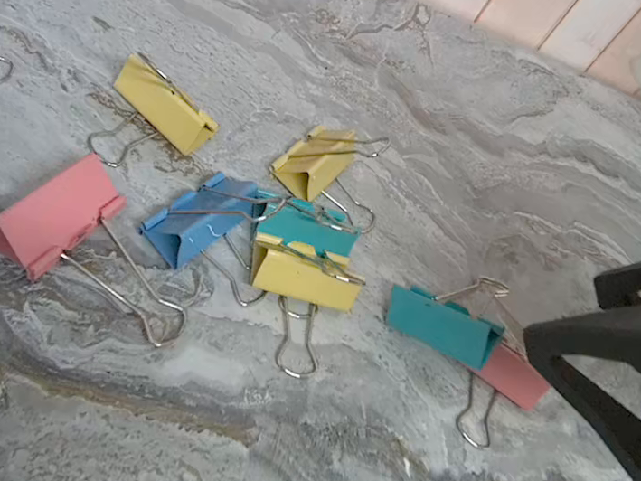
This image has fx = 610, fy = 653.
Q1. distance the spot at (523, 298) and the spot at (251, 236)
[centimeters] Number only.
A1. 16.9

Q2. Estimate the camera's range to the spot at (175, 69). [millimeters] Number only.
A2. 323

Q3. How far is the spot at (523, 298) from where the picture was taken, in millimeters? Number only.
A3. 360

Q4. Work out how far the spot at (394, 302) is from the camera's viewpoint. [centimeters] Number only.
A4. 30.4

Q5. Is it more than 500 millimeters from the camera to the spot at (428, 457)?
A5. no

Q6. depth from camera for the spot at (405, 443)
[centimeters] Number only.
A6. 27.6

